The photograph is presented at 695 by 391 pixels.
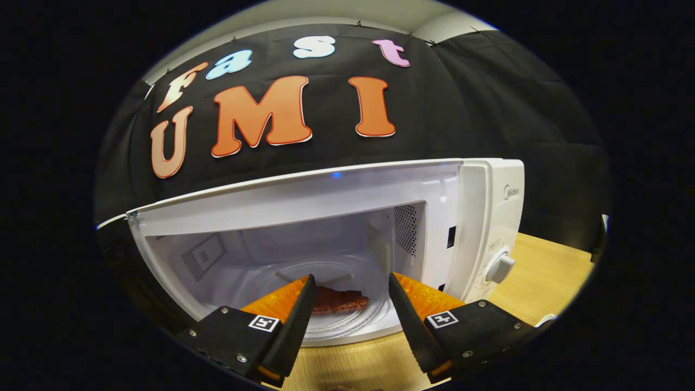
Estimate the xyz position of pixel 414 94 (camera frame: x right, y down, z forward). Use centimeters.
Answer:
(28.7, -52.1, 57.8)

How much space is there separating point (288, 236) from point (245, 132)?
41.4 centimetres

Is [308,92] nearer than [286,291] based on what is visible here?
No

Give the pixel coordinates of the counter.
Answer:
(543, 282)

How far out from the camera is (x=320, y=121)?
515mm

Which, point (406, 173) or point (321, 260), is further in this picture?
point (321, 260)

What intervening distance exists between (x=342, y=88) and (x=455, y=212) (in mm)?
617

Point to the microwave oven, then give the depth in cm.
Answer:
(326, 217), 11.1 cm

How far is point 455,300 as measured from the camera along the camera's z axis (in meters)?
0.077

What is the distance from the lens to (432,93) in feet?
1.952

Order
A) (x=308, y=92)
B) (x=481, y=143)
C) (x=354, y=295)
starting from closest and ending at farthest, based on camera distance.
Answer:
(x=354, y=295) < (x=308, y=92) < (x=481, y=143)

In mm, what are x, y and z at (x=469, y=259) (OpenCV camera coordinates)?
(112, 63, 120)

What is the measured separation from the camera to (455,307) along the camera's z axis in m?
0.068

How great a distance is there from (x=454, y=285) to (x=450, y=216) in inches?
3.57

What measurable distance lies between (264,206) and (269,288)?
24.6 cm

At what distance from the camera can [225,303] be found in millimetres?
169

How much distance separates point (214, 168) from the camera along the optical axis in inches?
17.05

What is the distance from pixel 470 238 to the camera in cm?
11.9

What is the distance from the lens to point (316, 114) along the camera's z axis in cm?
50.6
